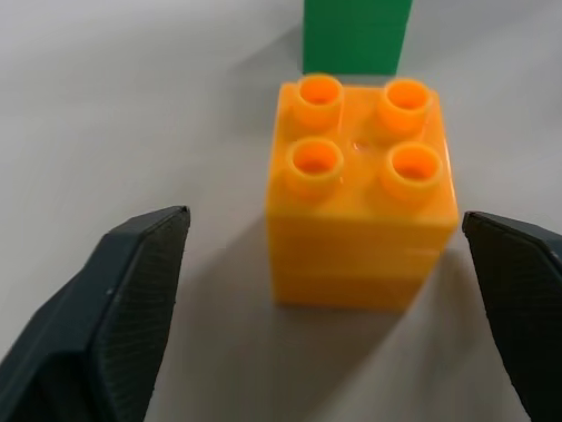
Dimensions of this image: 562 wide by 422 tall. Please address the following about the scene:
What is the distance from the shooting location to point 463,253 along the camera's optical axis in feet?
0.34

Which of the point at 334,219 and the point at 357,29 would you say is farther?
the point at 357,29

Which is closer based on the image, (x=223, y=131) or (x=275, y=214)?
(x=275, y=214)

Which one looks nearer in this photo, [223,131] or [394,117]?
[394,117]

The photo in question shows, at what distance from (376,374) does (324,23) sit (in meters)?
0.10

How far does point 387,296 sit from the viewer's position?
94 mm

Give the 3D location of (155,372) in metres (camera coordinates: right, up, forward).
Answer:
(-0.021, -0.028, 0.076)

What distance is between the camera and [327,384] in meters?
0.09

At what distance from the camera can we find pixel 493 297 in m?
0.09

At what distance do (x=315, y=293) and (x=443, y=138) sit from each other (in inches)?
1.65

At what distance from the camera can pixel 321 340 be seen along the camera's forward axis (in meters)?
0.10

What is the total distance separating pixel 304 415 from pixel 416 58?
0.12 m

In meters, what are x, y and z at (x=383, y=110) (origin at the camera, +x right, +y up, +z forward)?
(0.019, 0.019, 0.082)

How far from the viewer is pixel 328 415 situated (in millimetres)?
87

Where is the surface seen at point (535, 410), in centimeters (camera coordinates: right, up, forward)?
(4.2, -3.3, 7.2)

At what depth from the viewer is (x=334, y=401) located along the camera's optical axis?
0.09m

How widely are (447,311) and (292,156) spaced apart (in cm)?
5.3

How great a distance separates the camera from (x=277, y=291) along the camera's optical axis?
0.10m

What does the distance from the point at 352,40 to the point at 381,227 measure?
0.273ft

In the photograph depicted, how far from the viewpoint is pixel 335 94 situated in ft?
0.28

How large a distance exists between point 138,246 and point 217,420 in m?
0.04
